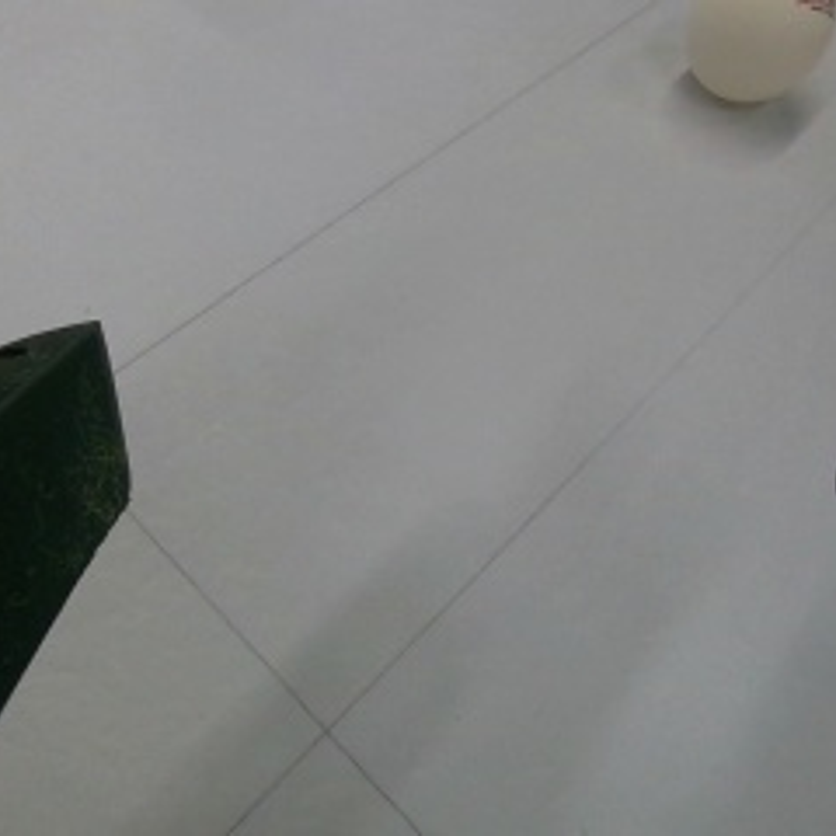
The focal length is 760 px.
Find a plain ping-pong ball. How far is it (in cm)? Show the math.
Position in the image: (757, 40)
Edge pixels: (687, 52), (823, 52)
Size in pixels = 823 - 687 = 136 px
Real size ≈ 3.6 cm
Depth = focal length * real size / size in pixels = 760 * 3.6 / 136 = 20.1 cm
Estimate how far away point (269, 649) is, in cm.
14.3
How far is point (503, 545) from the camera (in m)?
0.15
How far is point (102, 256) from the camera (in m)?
0.19
